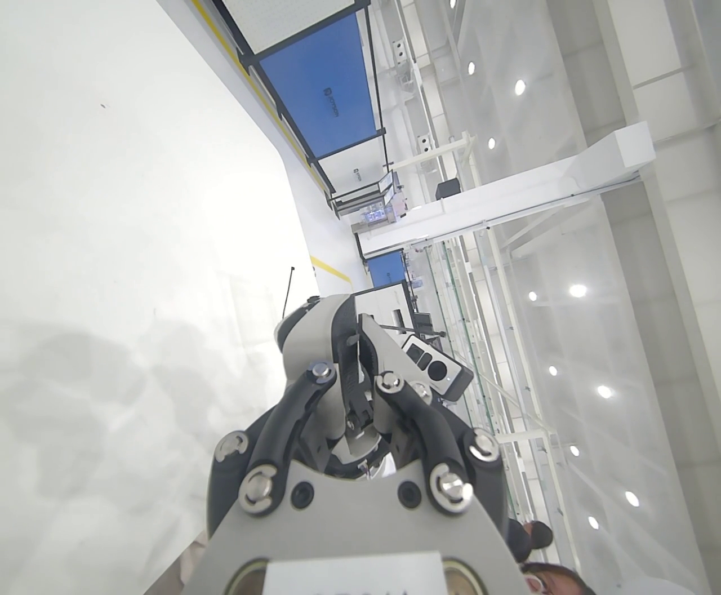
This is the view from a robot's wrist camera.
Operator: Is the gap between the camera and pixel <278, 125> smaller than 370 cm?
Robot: yes
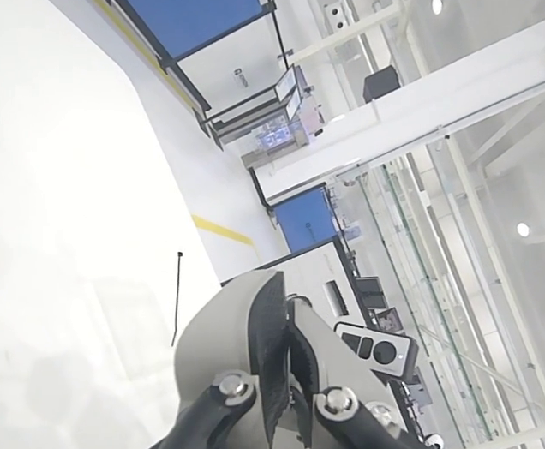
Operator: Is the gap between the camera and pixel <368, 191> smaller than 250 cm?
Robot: no
